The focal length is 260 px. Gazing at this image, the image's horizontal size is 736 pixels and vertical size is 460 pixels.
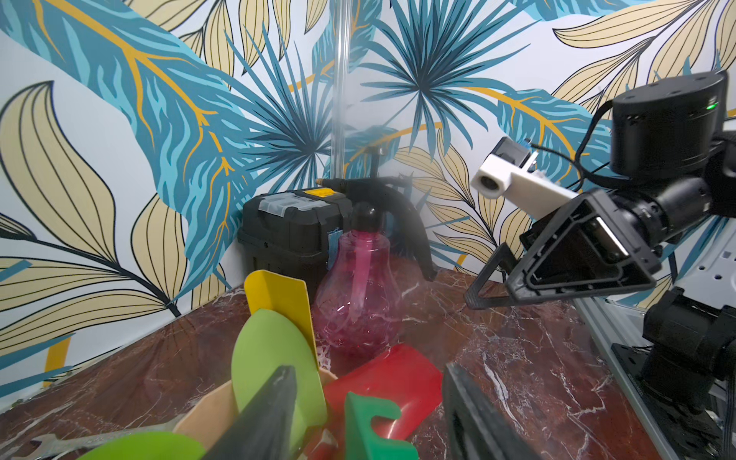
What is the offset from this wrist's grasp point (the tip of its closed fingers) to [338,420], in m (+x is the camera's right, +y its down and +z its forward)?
(-0.022, 0.083, 0.095)

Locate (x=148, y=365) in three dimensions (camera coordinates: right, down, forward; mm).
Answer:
(-307, 180, 361)

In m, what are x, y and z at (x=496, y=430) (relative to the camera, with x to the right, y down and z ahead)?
(0.032, 0.047, 0.064)

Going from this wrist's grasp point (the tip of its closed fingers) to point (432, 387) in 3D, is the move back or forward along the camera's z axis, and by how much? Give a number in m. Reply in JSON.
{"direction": "forward", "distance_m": 0.108}

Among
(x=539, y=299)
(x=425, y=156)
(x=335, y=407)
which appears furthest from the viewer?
(x=425, y=156)

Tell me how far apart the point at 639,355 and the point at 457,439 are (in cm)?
61.7

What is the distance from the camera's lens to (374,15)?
2.380 feet

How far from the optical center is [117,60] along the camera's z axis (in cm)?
35.3

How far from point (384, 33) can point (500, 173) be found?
67.9cm

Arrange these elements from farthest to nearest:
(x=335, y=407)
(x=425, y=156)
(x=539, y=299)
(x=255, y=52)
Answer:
(x=425, y=156)
(x=255, y=52)
(x=335, y=407)
(x=539, y=299)

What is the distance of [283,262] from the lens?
0.50 m

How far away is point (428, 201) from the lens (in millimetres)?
791

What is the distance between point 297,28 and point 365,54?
0.695 ft

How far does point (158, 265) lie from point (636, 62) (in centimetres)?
100.0

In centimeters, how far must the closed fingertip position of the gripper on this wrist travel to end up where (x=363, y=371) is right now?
13.5

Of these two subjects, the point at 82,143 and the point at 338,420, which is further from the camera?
the point at 82,143

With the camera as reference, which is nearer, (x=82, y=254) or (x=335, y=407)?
(x=335, y=407)

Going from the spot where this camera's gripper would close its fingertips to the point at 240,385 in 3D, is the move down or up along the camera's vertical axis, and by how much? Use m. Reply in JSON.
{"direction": "down", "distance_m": 0.067}

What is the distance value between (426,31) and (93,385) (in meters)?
0.91

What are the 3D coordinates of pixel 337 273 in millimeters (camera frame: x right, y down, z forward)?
(-46, 64, 393)

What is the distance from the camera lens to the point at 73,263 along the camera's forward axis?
1.133 ft

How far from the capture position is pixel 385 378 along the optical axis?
205 millimetres

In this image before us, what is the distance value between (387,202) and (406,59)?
0.55 meters

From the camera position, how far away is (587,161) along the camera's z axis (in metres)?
0.61

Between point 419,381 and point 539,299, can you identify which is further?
point 419,381

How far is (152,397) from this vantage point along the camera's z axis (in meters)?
0.32

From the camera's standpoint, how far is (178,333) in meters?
0.42
